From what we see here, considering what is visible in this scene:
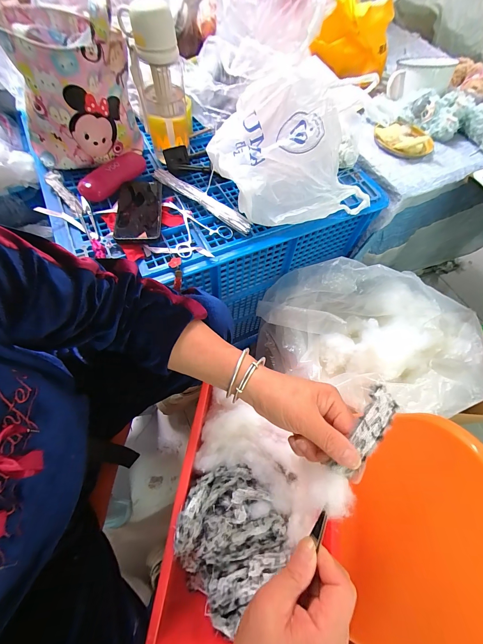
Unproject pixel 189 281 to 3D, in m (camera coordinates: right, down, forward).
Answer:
(-0.098, -0.076, 0.493)

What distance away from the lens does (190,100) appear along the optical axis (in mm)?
600

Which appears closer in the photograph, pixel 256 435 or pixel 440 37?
pixel 256 435

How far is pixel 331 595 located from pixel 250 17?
2.896 feet

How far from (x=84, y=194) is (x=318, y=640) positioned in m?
0.660

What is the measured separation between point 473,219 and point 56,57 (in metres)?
1.119

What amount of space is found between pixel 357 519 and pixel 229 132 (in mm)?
708

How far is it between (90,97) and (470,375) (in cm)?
85.8

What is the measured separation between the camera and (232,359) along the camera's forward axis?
1.021 feet

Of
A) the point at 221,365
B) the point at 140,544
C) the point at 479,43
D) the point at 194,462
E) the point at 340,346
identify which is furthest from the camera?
the point at 479,43

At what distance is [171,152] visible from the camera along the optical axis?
574 millimetres

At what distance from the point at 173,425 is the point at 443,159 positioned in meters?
1.017

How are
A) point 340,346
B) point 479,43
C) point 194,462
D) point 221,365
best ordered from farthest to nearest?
1. point 479,43
2. point 340,346
3. point 194,462
4. point 221,365

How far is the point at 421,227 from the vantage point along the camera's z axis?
0.721 m

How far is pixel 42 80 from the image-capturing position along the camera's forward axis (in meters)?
0.403

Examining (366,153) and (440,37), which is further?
(440,37)

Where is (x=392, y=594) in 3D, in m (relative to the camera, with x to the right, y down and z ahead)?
(0.199, 0.360, 0.346)

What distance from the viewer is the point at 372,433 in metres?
0.243

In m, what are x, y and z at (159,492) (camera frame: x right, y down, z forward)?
(-0.229, 0.479, 0.738)

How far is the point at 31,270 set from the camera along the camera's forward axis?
241 millimetres

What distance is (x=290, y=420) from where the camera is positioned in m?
0.258

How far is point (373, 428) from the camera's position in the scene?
245 mm

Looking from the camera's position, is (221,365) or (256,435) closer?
(221,365)
